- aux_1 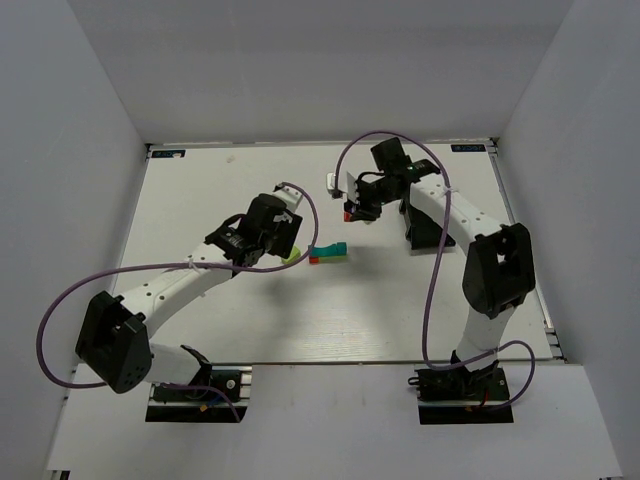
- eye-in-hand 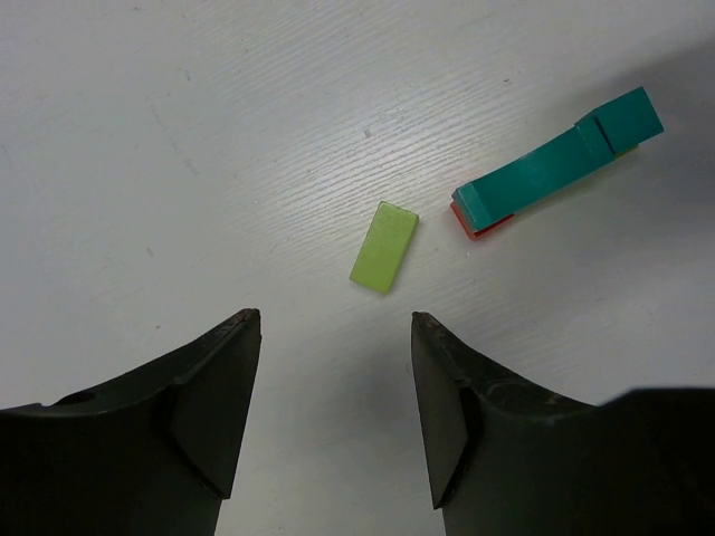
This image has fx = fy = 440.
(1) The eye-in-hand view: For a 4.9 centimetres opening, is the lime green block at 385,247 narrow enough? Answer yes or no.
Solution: Yes
